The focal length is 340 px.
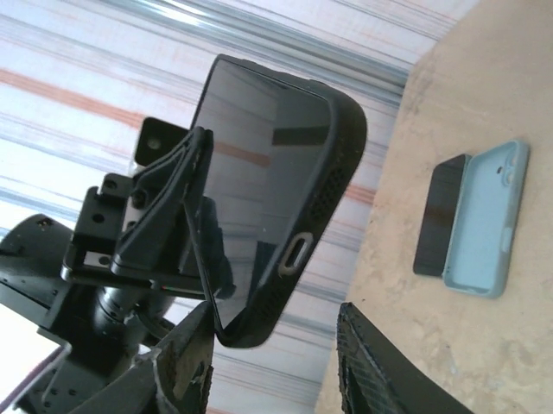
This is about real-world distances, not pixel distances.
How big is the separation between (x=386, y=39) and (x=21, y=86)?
28.94 inches

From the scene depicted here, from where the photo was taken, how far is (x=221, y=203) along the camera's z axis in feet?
0.411

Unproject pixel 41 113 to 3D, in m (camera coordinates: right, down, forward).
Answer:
(-0.475, -0.187, 0.689)

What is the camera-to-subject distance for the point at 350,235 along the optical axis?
0.726 m

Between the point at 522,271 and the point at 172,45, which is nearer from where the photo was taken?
the point at 522,271

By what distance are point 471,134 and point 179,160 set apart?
37.8 centimetres

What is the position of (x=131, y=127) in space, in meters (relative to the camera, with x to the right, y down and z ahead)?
(-0.296, -0.161, 0.703)

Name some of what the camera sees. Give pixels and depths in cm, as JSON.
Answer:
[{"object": "phone", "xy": [251, 147], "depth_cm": 11.0}]

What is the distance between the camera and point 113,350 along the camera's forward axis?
0.857ft

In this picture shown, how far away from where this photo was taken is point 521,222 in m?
0.293

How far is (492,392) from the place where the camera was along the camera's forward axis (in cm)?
26.8

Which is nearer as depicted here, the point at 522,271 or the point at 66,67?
the point at 522,271

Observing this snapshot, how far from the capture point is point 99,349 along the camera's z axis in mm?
258

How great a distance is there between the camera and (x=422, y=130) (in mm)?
552

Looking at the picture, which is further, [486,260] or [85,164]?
[85,164]

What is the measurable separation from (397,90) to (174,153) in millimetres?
685

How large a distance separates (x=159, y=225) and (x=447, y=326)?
31.0cm

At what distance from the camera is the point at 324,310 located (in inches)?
27.95
